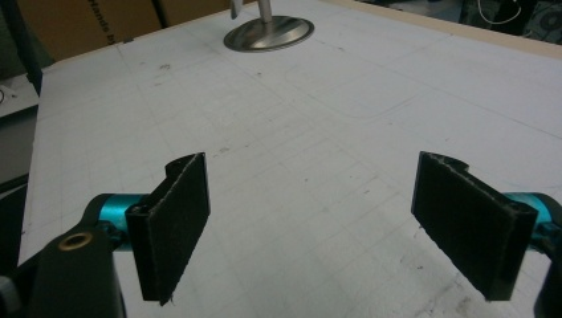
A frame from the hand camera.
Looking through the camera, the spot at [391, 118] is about 0.257 meters away.
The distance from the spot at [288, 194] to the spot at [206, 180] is 0.109 meters.
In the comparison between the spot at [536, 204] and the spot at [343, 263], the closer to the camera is the spot at [536, 204].
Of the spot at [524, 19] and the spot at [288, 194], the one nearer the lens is the spot at [288, 194].
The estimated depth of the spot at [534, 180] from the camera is 0.186 meters.
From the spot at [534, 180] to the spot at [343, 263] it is 0.139 meters.
